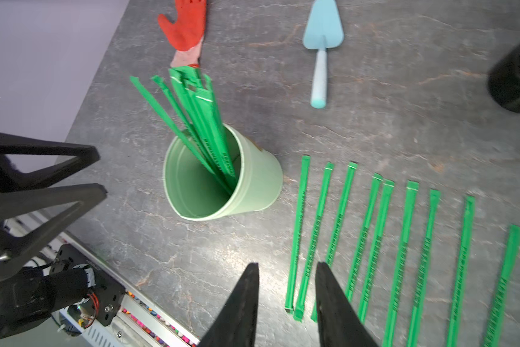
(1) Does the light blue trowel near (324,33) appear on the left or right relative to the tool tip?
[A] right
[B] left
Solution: A
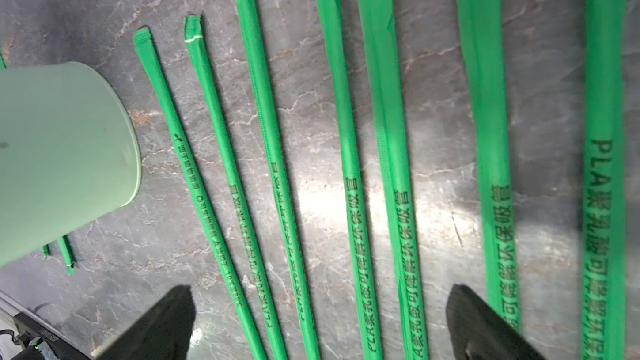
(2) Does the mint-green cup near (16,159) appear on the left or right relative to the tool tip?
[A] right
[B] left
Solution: B
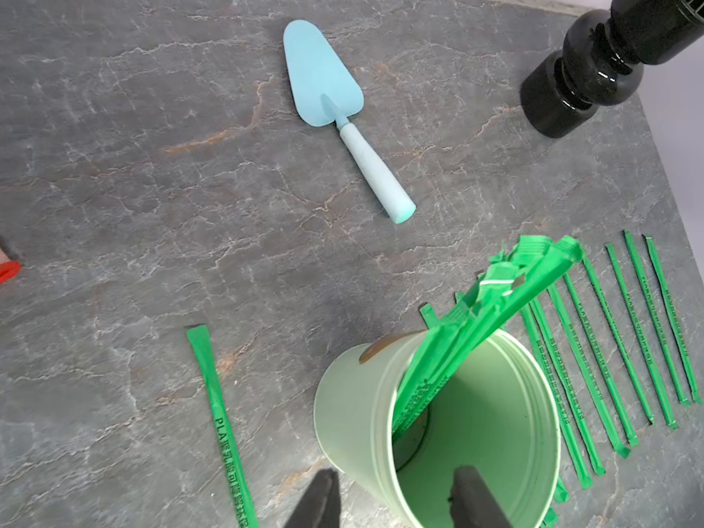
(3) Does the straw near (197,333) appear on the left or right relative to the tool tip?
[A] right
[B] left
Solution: B
